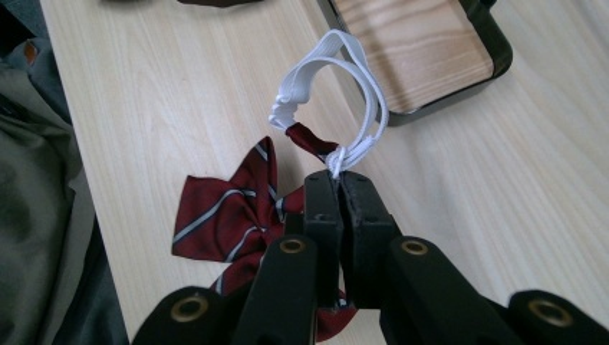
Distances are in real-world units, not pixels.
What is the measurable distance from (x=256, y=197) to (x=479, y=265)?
164mm

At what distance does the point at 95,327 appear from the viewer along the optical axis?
12.67 inches

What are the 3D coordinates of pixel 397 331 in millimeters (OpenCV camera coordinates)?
(20, 34, 67)

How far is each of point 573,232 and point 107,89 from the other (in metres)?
0.373

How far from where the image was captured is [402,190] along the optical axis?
230 mm

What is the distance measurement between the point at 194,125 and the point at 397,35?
0.171 m

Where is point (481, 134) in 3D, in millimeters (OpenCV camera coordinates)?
(133, -29, 231)

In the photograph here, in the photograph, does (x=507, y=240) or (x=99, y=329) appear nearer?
(x=507, y=240)

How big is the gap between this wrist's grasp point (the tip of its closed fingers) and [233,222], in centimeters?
12.3

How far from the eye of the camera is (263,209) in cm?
21.7

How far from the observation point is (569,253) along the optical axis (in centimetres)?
21.4

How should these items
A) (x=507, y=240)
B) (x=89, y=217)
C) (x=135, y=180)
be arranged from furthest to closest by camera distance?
(x=89, y=217) > (x=135, y=180) > (x=507, y=240)

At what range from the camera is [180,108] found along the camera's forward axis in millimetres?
251

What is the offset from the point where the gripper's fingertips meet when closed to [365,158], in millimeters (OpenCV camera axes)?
(38, -19, 121)

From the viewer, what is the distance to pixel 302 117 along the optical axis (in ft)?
0.795

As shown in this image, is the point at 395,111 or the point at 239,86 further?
the point at 239,86

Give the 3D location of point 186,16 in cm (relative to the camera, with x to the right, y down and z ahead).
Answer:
(-10.0, -13.3, 26.3)

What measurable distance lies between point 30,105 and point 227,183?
0.255m

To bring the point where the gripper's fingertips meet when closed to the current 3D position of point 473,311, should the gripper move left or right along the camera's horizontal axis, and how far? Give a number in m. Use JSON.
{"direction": "right", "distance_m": 0.020}

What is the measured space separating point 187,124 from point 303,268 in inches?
8.46

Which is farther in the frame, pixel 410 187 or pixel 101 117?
pixel 101 117

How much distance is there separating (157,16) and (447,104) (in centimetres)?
24.8

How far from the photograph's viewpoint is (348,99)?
0.791 ft

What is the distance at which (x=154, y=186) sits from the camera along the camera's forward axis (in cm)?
24.4

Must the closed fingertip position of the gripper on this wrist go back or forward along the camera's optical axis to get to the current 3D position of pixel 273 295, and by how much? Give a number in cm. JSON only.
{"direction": "back", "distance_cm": 5.6}

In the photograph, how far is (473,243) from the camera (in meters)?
0.220

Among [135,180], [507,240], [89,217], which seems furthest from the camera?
[89,217]
